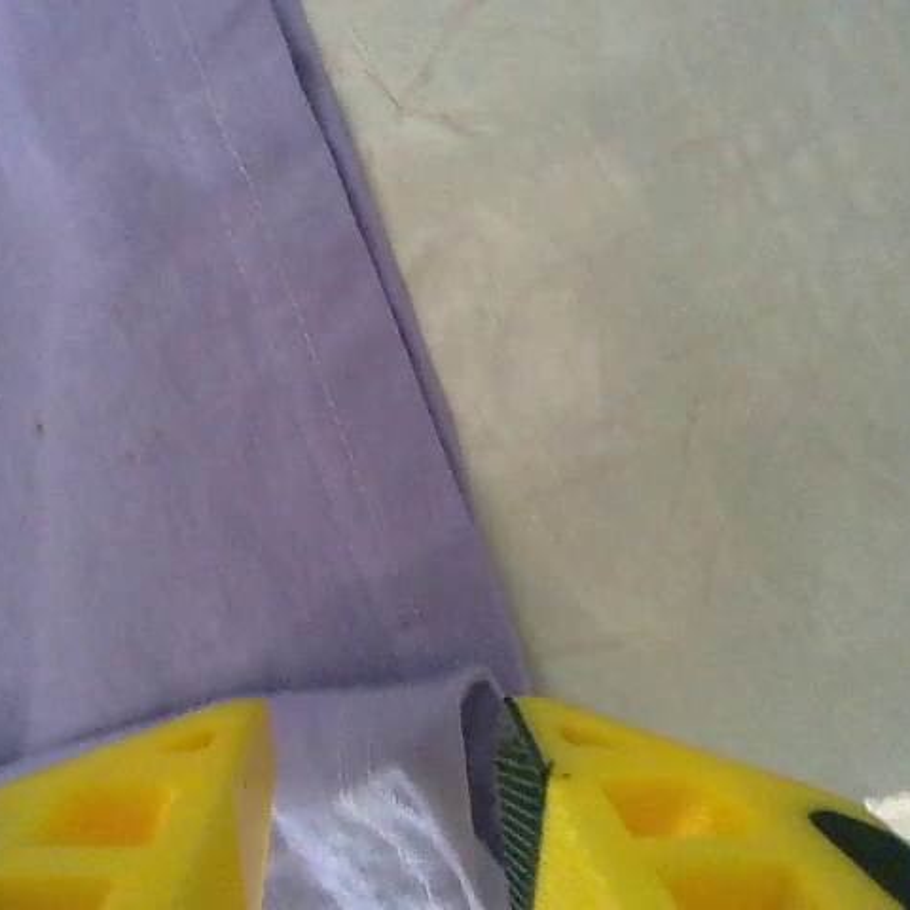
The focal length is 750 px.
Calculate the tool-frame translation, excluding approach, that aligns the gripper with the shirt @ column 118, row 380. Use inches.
Go 2.1 in left and 0.8 in up.
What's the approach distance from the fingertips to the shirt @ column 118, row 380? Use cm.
About 7.0 cm.
